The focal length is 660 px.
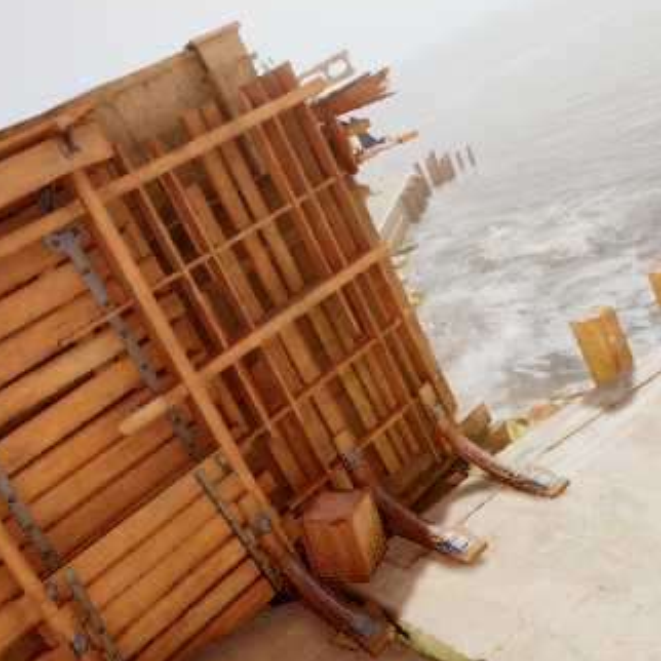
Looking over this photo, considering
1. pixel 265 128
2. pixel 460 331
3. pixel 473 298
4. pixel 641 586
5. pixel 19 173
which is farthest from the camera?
pixel 473 298

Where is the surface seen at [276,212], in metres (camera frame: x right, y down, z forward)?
(-0.58, -1.20, 6.58)

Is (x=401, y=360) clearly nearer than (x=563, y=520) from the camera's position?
No

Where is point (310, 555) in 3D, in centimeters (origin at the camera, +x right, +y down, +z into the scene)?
(-23, 213, 638)

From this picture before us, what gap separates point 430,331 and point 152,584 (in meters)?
13.8

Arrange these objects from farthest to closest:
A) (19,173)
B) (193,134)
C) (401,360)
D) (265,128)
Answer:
(401,360), (265,128), (193,134), (19,173)

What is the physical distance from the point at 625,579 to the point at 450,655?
5.06 feet

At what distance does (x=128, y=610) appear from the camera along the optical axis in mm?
5583

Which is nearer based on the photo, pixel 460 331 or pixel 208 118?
pixel 208 118

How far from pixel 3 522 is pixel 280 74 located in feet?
16.5

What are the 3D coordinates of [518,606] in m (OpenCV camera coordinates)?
(1.44, 2.19, 5.61)

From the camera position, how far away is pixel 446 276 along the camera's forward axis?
77.4 ft

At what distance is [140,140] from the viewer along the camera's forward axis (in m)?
6.11

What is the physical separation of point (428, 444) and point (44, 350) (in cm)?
442

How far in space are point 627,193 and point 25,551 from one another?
24.1 meters

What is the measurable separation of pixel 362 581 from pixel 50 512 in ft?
9.52

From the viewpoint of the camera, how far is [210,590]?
19.9 ft

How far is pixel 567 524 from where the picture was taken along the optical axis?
649cm

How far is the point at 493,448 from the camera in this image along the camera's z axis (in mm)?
8360

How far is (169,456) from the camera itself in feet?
19.9

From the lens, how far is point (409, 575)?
6.30 meters

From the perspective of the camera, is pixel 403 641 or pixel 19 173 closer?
pixel 19 173

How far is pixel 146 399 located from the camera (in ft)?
19.3
